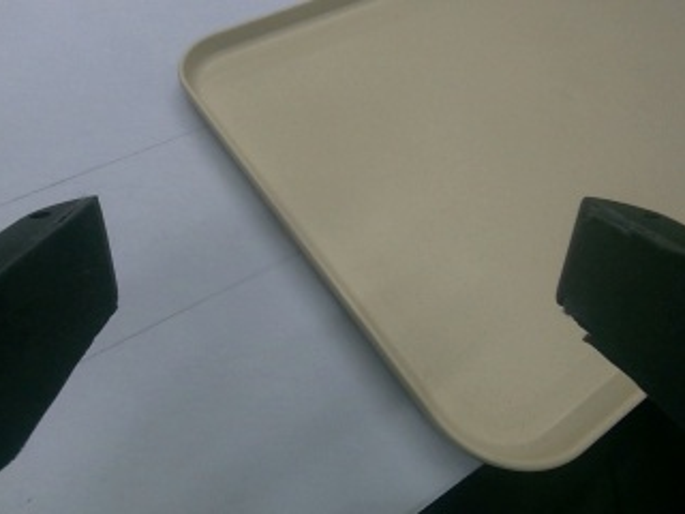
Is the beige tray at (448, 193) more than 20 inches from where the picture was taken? no
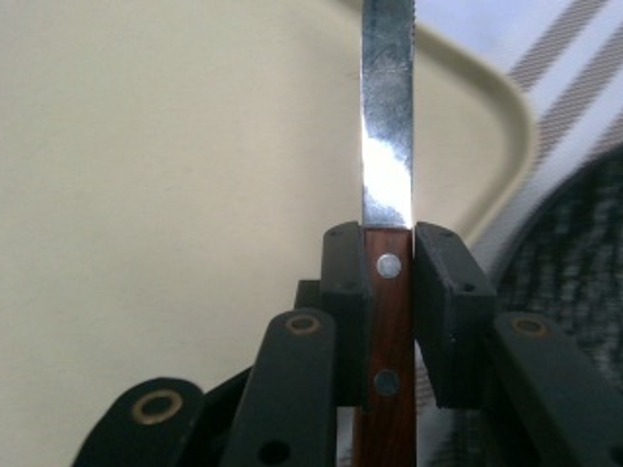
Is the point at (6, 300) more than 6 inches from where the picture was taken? yes
